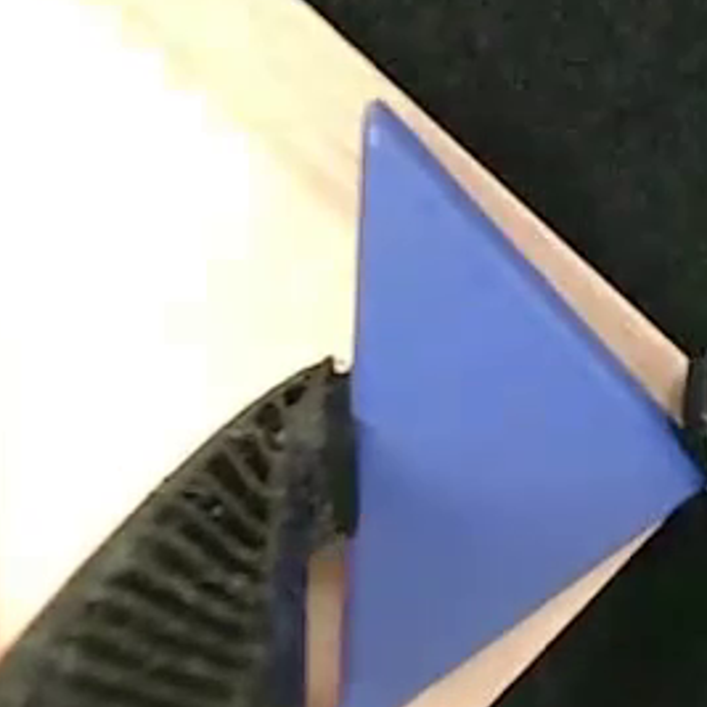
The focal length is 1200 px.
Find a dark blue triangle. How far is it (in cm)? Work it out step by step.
Position in the image: (467, 409)
Opposite edges: (354, 423), (677, 436)
Size in pixels = √((677 - 354)² + (436 - 423)²) = 323 px
True size ≈ 3.2 cm
Distance from the camera = focal length · true size / size in pixels = 1200 · 3.2 / 323 = 11.9 cm
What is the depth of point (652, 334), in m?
0.131
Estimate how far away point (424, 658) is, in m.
0.123
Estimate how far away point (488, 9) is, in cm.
12.4
